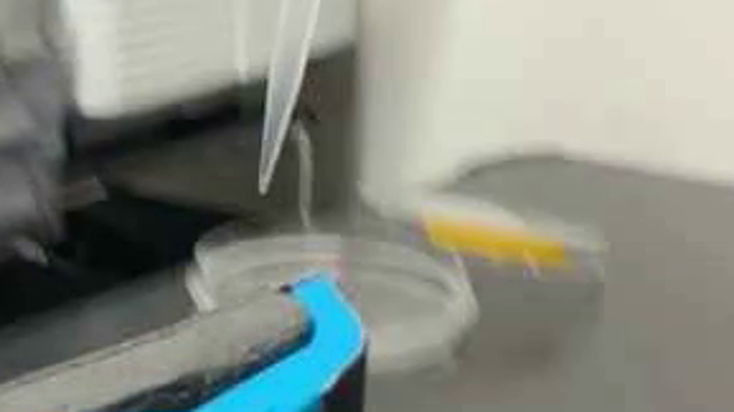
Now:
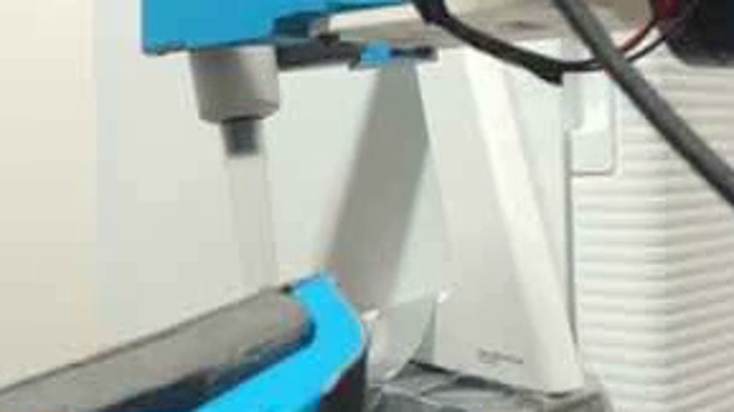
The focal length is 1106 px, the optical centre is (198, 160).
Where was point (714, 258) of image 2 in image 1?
out of view
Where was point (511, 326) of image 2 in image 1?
out of view
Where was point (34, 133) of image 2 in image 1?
out of view
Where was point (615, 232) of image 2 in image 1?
out of view
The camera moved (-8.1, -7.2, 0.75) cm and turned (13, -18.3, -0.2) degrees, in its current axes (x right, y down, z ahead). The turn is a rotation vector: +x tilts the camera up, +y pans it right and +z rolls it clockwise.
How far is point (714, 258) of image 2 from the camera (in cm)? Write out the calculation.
Match in image 1: out of view, so can't triangulate
Depth: about 52.5 cm
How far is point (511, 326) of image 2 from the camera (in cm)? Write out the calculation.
Match in image 1: out of view, so can't triangulate
Depth: about 47.7 cm
